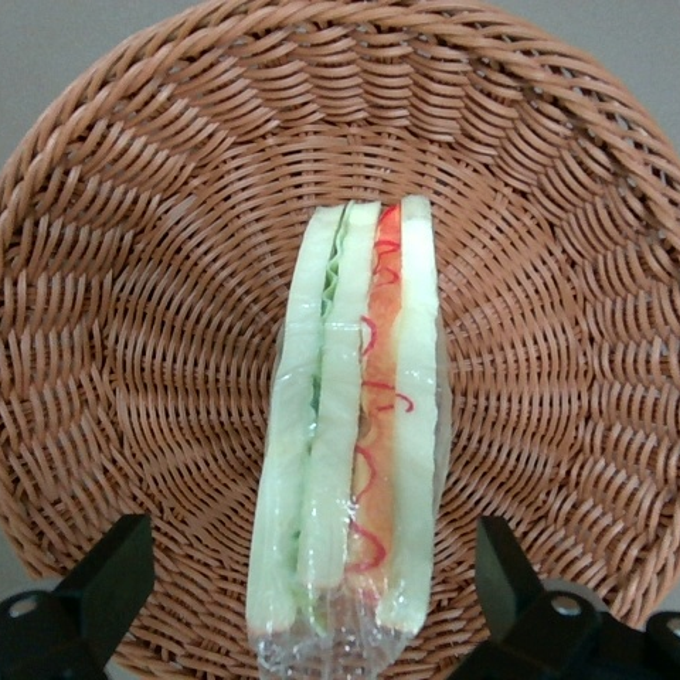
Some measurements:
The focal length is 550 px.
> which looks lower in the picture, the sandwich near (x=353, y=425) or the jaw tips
the jaw tips
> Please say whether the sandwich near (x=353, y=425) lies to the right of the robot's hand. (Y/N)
Y
